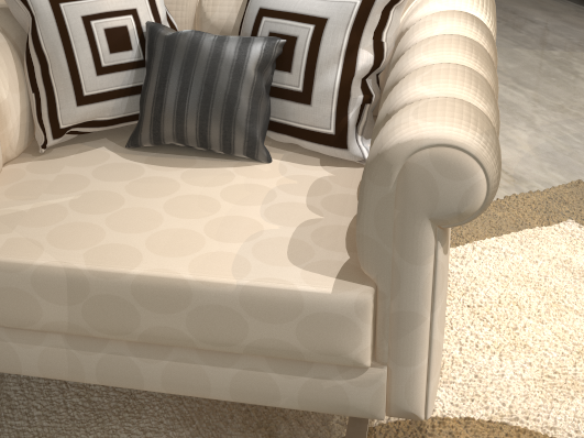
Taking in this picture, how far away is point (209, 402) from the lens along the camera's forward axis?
1473 millimetres

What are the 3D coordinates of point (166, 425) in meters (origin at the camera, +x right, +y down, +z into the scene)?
(-0.18, 0.30, 1.43)

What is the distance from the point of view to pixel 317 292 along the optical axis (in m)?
1.15

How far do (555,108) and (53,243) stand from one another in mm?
1628

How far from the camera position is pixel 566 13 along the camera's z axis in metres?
3.20

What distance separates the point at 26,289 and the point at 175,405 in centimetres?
35

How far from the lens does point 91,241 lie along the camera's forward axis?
124 cm

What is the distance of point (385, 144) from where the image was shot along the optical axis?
1081 mm

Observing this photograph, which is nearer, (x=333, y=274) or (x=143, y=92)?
(x=333, y=274)

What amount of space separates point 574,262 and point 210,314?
2.93 feet

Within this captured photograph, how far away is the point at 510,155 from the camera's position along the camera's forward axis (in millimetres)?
2259

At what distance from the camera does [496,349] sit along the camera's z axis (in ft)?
5.24

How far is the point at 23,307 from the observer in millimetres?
1236

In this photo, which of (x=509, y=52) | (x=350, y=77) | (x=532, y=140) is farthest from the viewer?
(x=509, y=52)

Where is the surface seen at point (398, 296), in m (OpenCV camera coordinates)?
(0.12, 0.09, 1.15)

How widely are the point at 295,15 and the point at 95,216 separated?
1.37ft

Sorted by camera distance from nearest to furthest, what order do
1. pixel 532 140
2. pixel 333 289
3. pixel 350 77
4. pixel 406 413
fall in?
pixel 333 289, pixel 406 413, pixel 350 77, pixel 532 140

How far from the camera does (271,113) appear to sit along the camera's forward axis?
1442 millimetres

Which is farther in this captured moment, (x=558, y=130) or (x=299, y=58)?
(x=558, y=130)

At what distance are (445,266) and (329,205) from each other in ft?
0.74

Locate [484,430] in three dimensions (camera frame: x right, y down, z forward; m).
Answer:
(0.27, 0.30, 1.43)

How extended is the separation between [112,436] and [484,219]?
0.90 m

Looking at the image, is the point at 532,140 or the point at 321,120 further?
the point at 532,140
